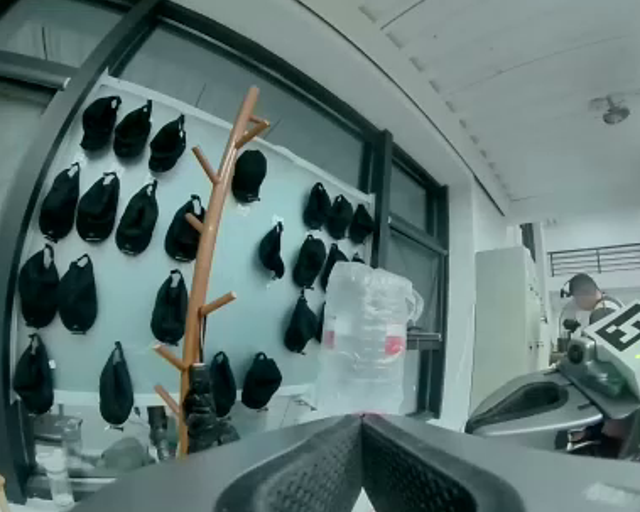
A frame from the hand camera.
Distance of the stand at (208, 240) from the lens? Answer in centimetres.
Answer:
I'd estimate 53.6 centimetres.
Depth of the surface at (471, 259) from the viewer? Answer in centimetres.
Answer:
About 194.8 centimetres.
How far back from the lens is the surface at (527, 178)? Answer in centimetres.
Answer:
Depth: 231.7 centimetres.
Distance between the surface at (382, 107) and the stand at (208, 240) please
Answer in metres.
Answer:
1.642 metres
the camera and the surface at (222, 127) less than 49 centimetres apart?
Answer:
No
